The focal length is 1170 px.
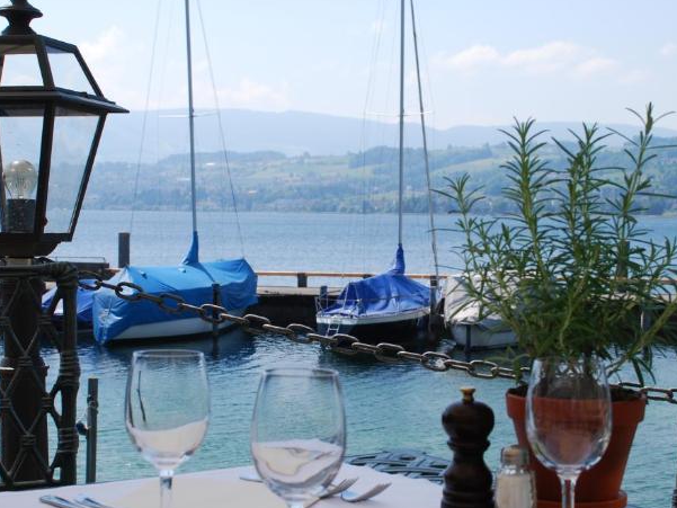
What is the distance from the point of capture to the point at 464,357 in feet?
84.0

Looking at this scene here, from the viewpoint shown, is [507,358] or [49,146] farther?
[49,146]

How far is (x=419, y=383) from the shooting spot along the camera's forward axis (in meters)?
22.3

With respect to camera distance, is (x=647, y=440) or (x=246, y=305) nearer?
(x=647, y=440)

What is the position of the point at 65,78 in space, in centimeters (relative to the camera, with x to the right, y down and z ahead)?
(-84, -54, 363)

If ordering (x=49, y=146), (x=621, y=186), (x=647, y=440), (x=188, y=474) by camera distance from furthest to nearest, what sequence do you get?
(x=647, y=440)
(x=49, y=146)
(x=188, y=474)
(x=621, y=186)

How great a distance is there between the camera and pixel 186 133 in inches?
1292

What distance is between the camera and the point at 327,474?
1.28 metres

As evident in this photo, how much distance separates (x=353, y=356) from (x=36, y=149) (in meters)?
21.7

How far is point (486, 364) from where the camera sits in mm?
3443

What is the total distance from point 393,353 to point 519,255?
209 centimetres

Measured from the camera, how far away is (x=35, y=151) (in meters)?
3.62

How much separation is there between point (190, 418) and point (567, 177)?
629 millimetres

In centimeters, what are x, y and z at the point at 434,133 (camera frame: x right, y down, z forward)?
(257, -322, 3146)

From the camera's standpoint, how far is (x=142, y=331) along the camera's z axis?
2685 centimetres

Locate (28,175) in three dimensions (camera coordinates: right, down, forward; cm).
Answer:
(-95, -24, 364)

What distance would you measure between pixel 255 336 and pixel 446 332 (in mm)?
4834

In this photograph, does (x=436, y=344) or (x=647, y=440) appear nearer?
(x=647, y=440)

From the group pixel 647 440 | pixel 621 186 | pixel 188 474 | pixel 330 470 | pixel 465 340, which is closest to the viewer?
pixel 330 470

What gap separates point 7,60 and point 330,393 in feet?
8.62

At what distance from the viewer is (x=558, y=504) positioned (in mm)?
1728

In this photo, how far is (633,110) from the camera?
67.6 inches

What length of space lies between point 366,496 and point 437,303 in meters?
25.0
